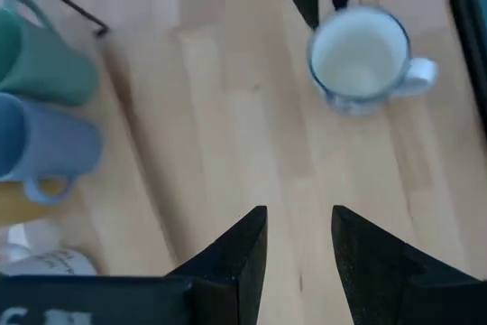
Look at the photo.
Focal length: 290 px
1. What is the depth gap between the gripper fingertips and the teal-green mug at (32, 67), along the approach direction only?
Close to 8.5 inches.
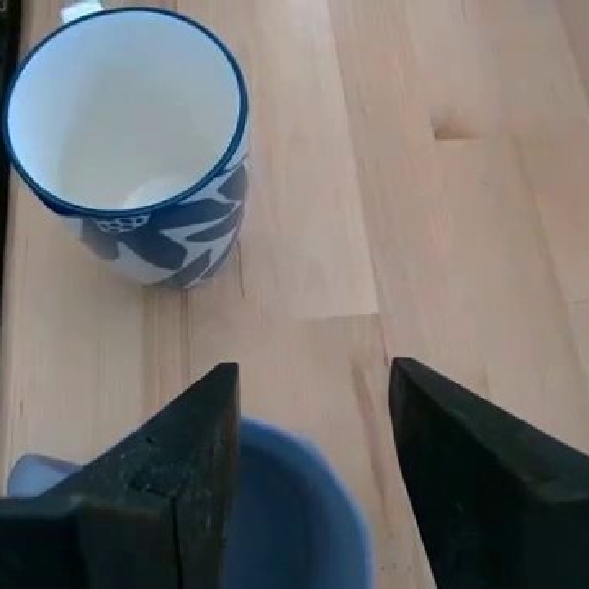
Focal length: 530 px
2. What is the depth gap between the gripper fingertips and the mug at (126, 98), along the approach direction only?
Close to 5.5 inches.
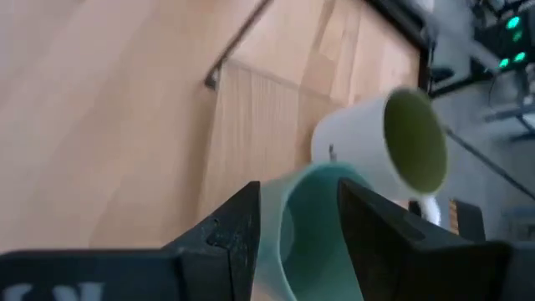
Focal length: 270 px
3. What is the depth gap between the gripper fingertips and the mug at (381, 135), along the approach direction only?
Close to 3.9 inches.
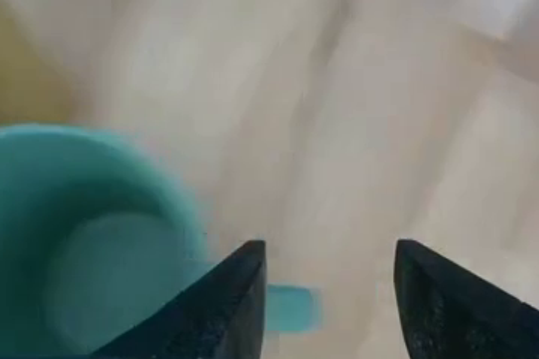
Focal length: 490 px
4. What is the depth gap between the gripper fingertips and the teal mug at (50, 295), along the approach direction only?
Close to 3.3 inches.
